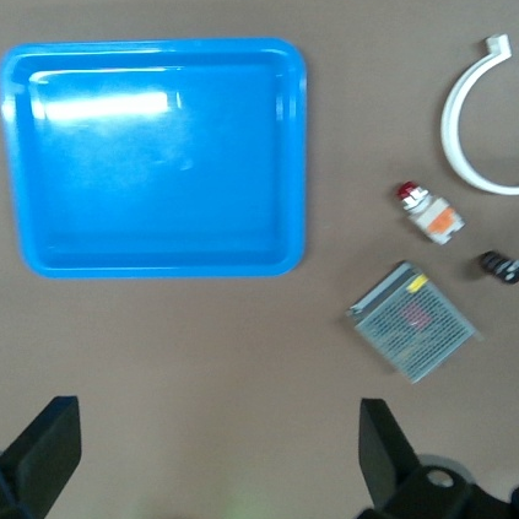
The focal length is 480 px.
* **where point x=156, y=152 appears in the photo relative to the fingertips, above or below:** above
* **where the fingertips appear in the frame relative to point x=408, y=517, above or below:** above
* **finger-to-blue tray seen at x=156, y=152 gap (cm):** 44.2
